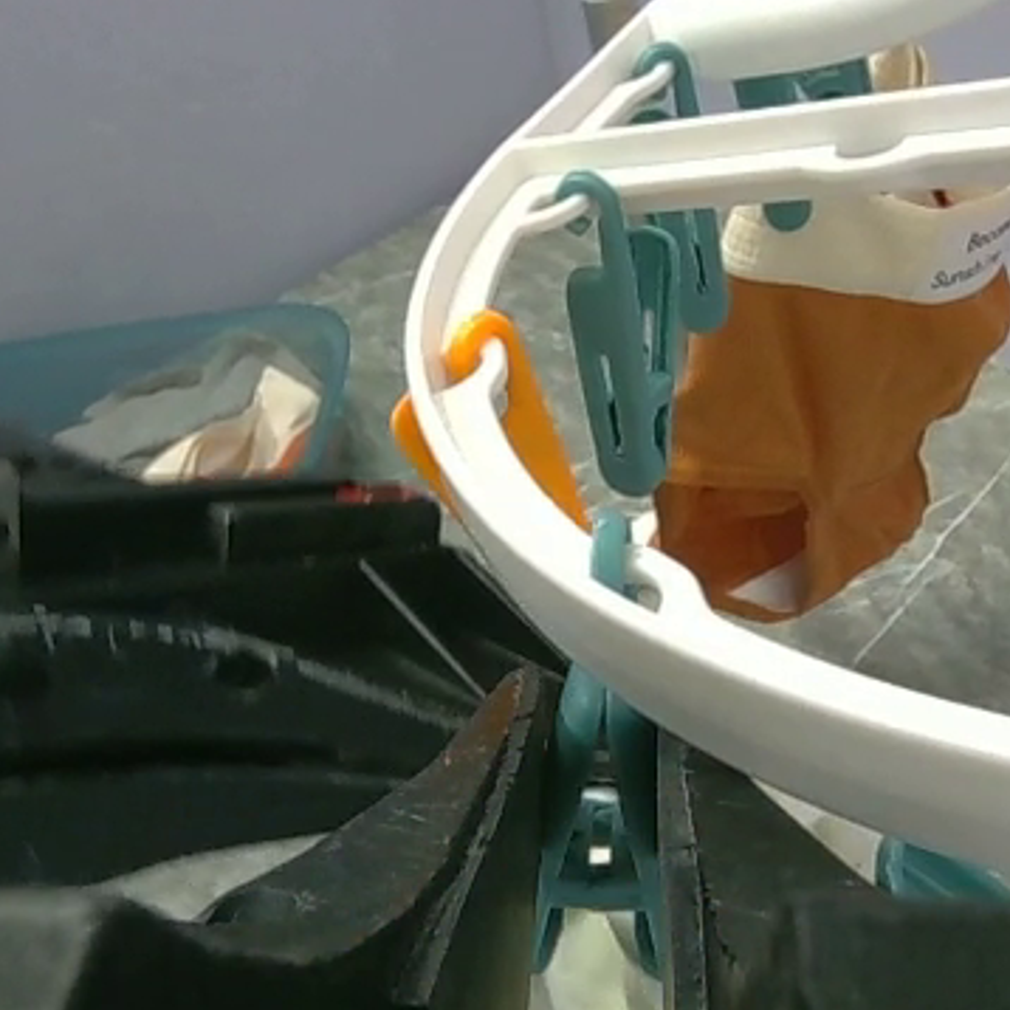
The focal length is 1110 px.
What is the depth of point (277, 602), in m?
0.21
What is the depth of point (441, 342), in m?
0.17
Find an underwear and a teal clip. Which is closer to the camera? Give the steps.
Underwear: at (867, 317), depth ≈ 29.0 cm
Teal clip: at (624, 294), depth ≈ 20.3 cm
Compare the depths: 20.3 < 29.0
Closer to the camera: teal clip
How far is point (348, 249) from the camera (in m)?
0.95
